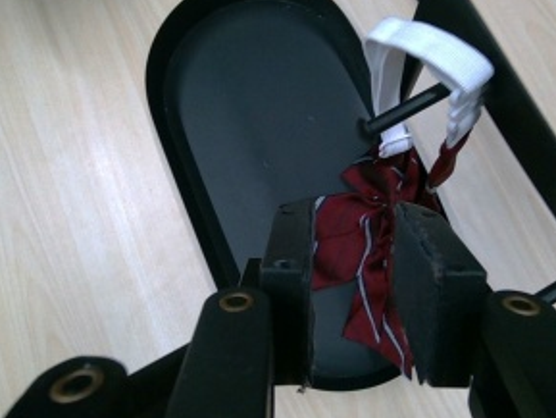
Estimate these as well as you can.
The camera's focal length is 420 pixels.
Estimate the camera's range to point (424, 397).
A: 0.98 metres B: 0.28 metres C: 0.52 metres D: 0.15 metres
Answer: B
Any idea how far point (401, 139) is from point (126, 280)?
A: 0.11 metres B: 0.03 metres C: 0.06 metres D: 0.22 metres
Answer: D
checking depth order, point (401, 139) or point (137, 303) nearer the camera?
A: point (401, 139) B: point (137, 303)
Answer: A
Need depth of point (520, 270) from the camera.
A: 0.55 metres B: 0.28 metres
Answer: B
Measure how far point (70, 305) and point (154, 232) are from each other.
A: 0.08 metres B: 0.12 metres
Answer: A
